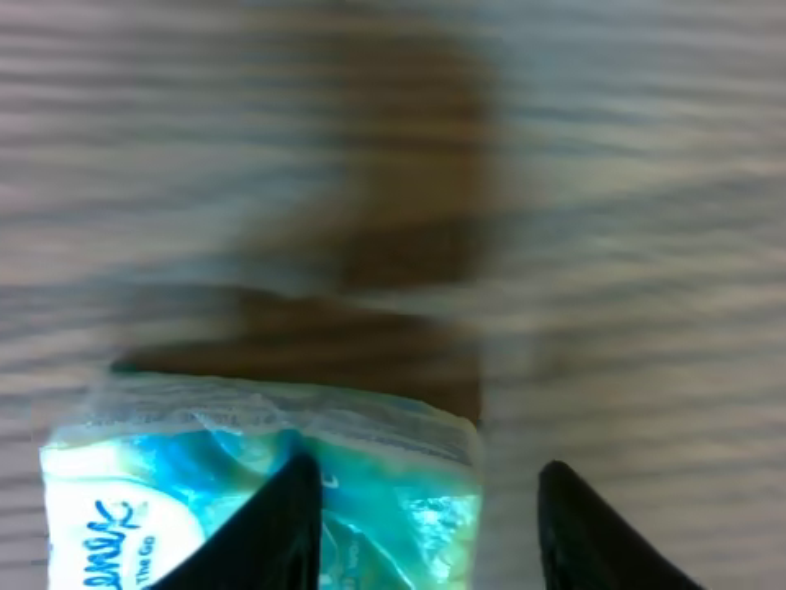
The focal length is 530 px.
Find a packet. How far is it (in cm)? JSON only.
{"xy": [176, 441], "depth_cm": 8.8}
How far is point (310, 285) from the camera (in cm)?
9.9
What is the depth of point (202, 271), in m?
0.096
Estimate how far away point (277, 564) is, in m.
0.070
